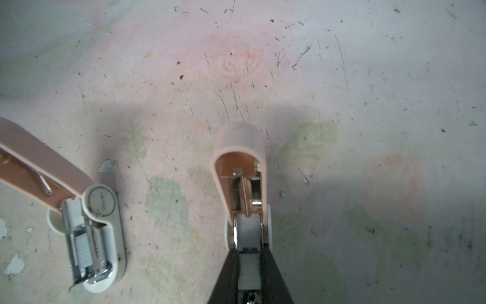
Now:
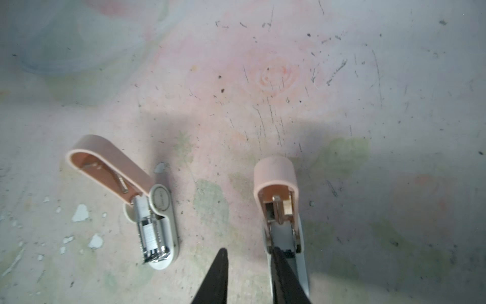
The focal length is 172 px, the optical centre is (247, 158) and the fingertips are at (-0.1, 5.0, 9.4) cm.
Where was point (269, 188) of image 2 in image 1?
[229, 158]
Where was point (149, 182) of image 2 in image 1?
[86, 182]
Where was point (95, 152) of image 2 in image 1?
out of view
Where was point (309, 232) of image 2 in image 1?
[281, 227]
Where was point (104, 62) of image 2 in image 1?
[41, 48]
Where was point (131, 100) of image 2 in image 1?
[73, 91]
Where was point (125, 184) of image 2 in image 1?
[48, 184]
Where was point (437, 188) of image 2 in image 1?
[407, 168]
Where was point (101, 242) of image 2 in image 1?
[22, 266]
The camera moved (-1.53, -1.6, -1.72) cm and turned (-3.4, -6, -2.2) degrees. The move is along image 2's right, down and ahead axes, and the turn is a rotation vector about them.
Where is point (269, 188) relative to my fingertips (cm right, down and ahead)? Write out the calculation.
In image 1: (229, 158)
Lens distortion: small
Without the rotation = (229, 158) rotated by (3.4, 6, 2.2) degrees = (247, 147)
Parallax in y = 147 - 188 = -41 px
Pixels from centre = 147 - 158 = -11 px
Depth = (focal length × move down - pixels from centre × move ahead) / parallax = (172 × (-1.6) - (-11) × (-1.72)) / (-41) = (-275.2 - 18.92) / (-41) = -294.12 / (-41) = 7.2 cm
Right of the camera = (x - centre x) × depth / focal length = (269 - 247) × 7.2 / 172 = 0.9 cm
Down from the camera = (y - centre y) × depth / focal length = (188 - 158) × 7.2 / 172 = 1.3 cm
From the fingertips = (right, down, depth) - fingertips = (0.9, 1.3, 7.2) - (-0.1, 5.0, 9.4) = (1.0, -3.7, -2.2) cm
Is that point where the fingertips would close? no
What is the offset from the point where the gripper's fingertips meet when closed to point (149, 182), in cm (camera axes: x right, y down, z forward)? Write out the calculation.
In image 1: (86, 182)
Lens distortion: small
Without the rotation = (86, 182) rotated by (3.4, 6, 2.2) degrees = (117, 165)
Parallax in x = 117 - 149 = -32 px
Pixels from centre = 117 - 247 = -130 px
Depth = (focal length × move right - pixels from centre × move ahead) / parallax = (172 × (-1.53) - (-130) × (-1.72)) / (-32) = (-263.16 - 223.6) / (-32) = -486.76 / (-32) = 15.2 cm
Right of the camera ≈ -8.7 cm
Down from the camera ≈ 1.9 cm
From the fingertips = (right, down, depth) - fingertips = (-8.7, 1.9, 15.2) - (-0.1, 5.0, 9.4) = (-8.6, -3.1, 5.8) cm
Is that point where the fingertips would close? no
